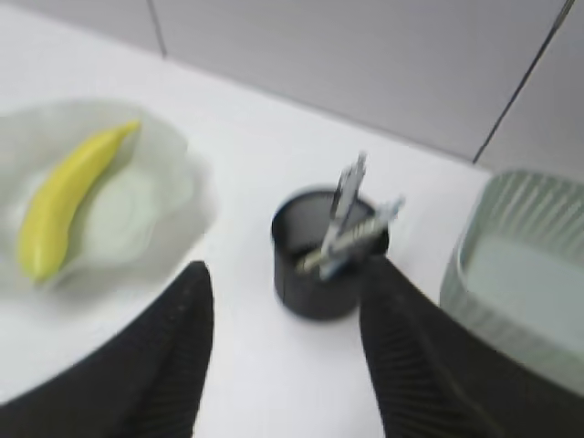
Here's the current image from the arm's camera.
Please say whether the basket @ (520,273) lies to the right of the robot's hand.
Yep.
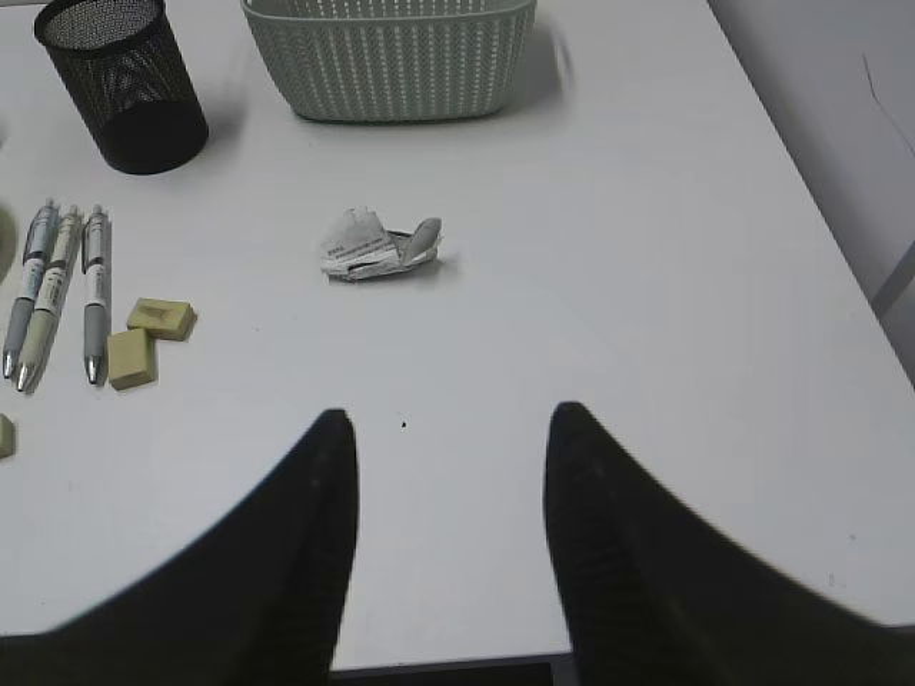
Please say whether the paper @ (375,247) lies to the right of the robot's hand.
Nope.
